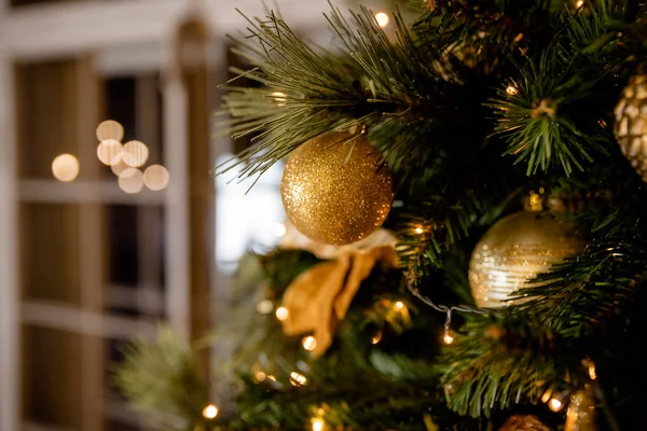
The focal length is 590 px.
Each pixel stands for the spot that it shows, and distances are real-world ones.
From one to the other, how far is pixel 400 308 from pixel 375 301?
2 centimetres

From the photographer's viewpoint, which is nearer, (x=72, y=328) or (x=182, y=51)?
(x=182, y=51)

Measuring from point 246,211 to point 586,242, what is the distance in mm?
1009

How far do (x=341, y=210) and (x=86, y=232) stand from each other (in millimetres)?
1516

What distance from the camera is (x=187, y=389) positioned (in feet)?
2.17

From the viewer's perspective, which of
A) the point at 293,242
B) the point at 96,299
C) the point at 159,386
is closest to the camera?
the point at 293,242

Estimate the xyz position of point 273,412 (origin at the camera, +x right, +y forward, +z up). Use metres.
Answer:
(-0.04, 0.48, -0.16)

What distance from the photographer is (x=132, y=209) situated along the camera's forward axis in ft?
5.38

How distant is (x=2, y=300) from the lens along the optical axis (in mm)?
1794

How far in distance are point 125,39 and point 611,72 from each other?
4.46ft

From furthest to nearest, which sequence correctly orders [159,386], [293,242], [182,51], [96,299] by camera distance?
[96,299] → [182,51] → [159,386] → [293,242]

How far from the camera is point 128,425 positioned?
5.47 ft

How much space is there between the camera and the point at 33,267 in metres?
1.84

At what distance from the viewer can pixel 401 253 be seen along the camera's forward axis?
403 millimetres

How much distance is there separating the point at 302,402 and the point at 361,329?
86 mm

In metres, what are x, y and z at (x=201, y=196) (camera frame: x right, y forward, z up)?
(-0.28, 1.34, 0.04)

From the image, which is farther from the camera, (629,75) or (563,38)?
(563,38)

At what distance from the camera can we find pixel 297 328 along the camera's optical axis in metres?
0.52

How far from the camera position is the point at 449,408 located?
1.30 ft

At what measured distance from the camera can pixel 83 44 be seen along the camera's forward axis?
154cm

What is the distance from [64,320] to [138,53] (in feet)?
2.72

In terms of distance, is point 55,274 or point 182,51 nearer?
point 182,51

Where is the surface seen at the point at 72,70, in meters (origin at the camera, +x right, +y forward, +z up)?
(-0.72, 1.69, 0.41)
